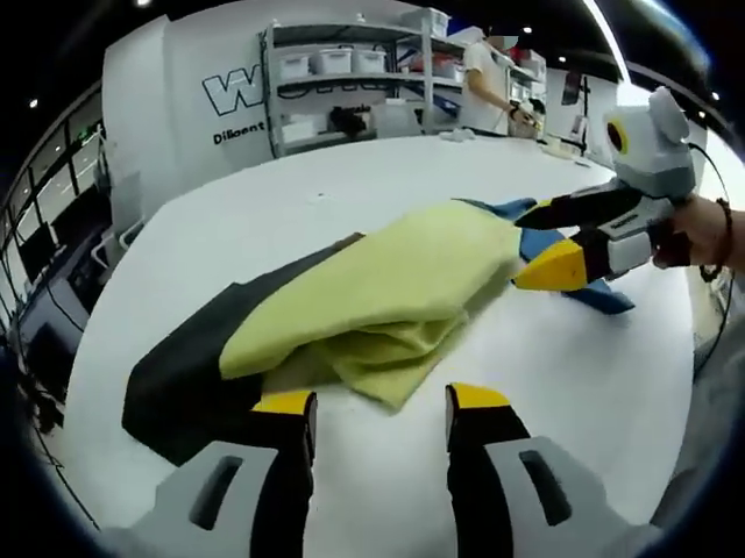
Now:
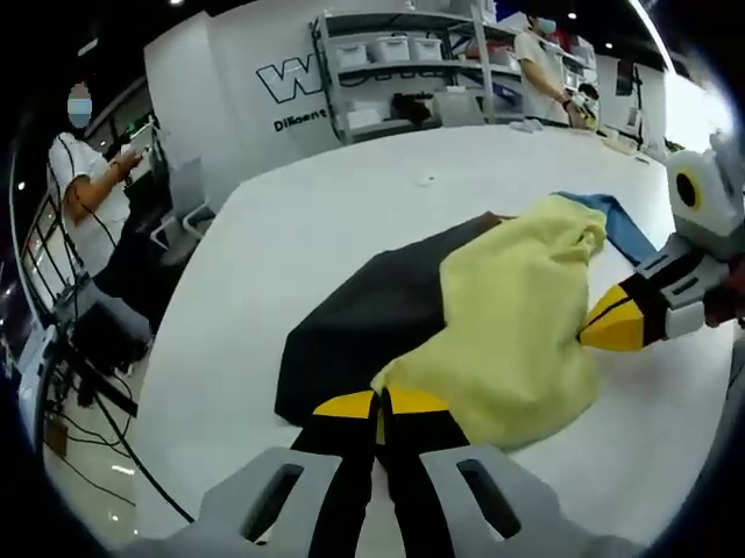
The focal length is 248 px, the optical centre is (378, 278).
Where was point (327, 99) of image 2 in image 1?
[266, 111]
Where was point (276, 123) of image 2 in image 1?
[215, 136]
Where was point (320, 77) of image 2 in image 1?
[262, 89]
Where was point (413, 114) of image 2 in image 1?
[348, 127]
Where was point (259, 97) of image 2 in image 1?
[201, 108]
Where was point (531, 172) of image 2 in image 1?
[438, 181]
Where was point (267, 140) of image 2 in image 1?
[205, 153]
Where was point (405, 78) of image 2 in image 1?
[347, 91]
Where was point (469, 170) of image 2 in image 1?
[367, 183]
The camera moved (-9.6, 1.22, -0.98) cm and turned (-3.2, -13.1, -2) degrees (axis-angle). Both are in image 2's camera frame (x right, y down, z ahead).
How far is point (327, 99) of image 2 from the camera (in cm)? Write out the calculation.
Match in image 1: (266, 111)
Lens distortion: too large to triangulate
Depth ≈ 195.2 cm
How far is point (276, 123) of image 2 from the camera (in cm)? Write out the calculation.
Match in image 1: (215, 136)
Lens distortion: too large to triangulate
Depth ≈ 192.5 cm
